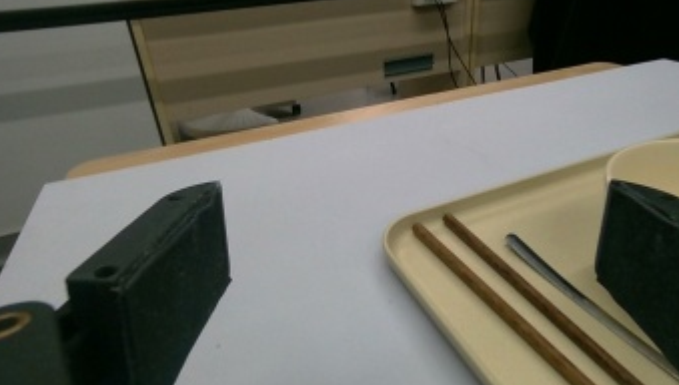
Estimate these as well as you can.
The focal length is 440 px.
What depth does the camera see the spot at 241,331 at?
=> 22.7 centimeters
Estimate the distance between the camera and the spot at 619,117.
=> 43.3 centimeters
Please compare the spot at 59,15 and the spot at 637,165 and say which is nearer to the camera.
=> the spot at 637,165
I need to know: is the spot at 493,303 over 50 centimeters from the camera? True or false?
=> false
Compared with the spot at 243,307, is the spot at 495,37 closer to the camera? True or false?
=> false
